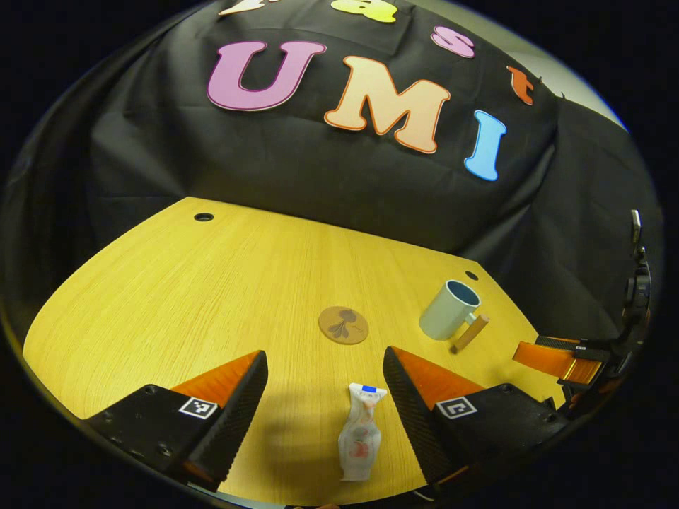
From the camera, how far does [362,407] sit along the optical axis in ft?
0.681

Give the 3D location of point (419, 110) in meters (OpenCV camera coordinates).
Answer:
(0.237, -0.474, 0.502)

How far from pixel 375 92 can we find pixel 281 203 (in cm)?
46.5

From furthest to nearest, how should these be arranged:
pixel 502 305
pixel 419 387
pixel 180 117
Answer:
pixel 502 305, pixel 180 117, pixel 419 387

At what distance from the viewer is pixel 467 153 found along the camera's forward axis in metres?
0.581

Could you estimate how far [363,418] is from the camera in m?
0.194

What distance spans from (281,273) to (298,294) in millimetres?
69

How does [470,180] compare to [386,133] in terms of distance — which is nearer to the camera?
[386,133]

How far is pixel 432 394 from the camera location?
3.23 inches

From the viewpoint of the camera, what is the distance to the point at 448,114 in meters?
0.512

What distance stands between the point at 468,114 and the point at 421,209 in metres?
0.424

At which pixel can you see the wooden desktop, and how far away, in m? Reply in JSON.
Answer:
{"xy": [193, 297], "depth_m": 0.292}

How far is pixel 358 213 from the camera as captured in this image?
2.265 feet

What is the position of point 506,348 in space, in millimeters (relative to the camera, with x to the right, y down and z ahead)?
(398, 243, 382)

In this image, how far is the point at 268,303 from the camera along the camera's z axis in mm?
340

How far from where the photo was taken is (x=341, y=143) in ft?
1.819

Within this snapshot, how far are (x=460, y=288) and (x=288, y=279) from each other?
324 mm

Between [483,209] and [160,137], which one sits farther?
[483,209]
